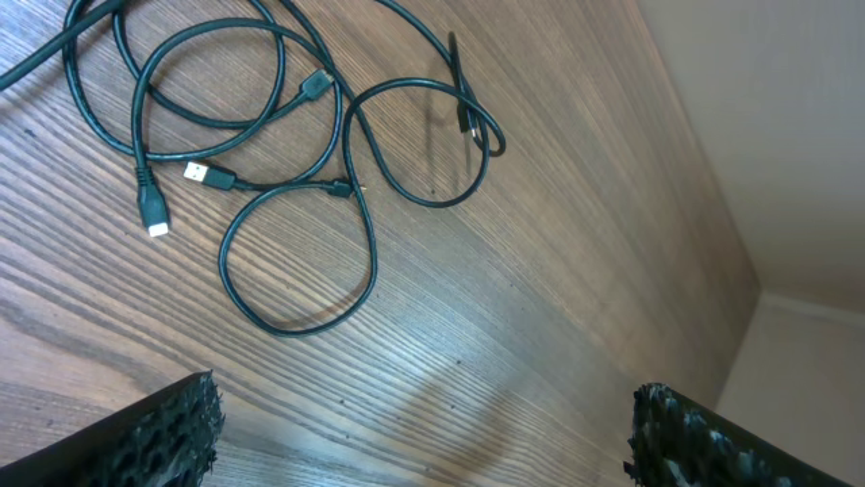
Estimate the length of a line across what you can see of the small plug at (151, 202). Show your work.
Actual size ~ 4.5 cm
Endpoints: (143, 168), (160, 236)
Apparent size = sqrt((160 - 143)**2 + (236 - 168)**2) = 70 px
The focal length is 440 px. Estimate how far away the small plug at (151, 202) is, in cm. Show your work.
Distance from the camera = focal length * actual size / apparent size = 440 * 4.5 / 70 = 28.3 cm
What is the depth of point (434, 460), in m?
0.471
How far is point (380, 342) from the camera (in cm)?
40.7
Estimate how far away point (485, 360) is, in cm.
49.3
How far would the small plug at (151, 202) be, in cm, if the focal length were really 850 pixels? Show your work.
Distance from the camera = focal length * actual size / apparent size = 850 * 4.5 / 70 = 54.6 cm
